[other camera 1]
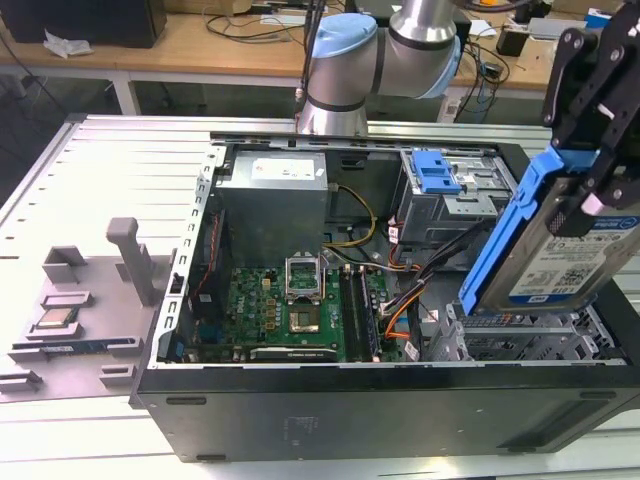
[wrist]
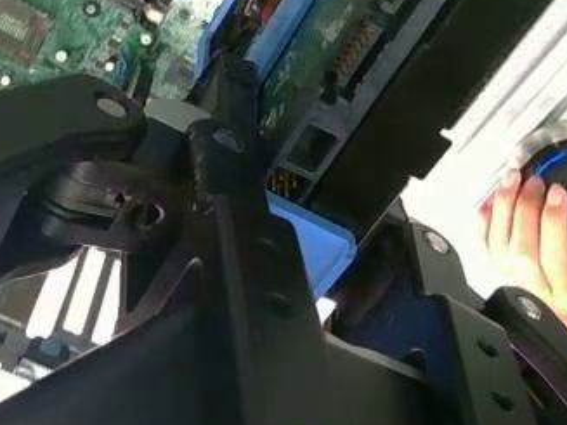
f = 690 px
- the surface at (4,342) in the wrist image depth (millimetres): 397
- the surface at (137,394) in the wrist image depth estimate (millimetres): 72
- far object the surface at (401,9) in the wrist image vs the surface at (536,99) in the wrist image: surface at (536,99) in the wrist image
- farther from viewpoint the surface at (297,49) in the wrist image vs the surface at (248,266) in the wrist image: surface at (297,49) in the wrist image
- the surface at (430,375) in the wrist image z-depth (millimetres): 95
